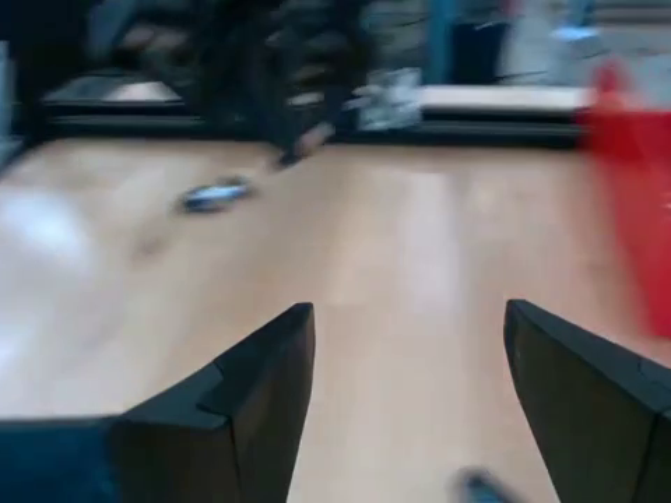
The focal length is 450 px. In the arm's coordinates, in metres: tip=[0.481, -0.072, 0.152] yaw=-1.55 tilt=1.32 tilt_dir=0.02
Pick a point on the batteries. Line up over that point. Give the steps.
Batteries: pixel (217, 193)
Spot straight below the gripper: below the image
Error right in the image ≈ -0.150 m
Error up in the image ≈ 0.293 m
Image right, in the arm's axes = (cos(yaw), sin(yaw)) = (cos(-1.55), sin(-1.55)) = (0.021, -1.000)
Image up, in the arm's axes = (-sin(yaw), cos(yaw)) = (1.000, 0.021)
Move = error right × image right + error up × image up = -0.150 × (0.021, -1.000) + 0.293 × (1.000, 0.021) = (0.290, 0.156) m
New position = tip + move = (0.481, -0.072) + (0.290, 0.156) = (0.771, 0.084) m
Distance to move = √(0.290² + 0.156²) = 0.329 m
Lined up before moving (within 0.02 m)? 0.329 ≥ 0.02, so no
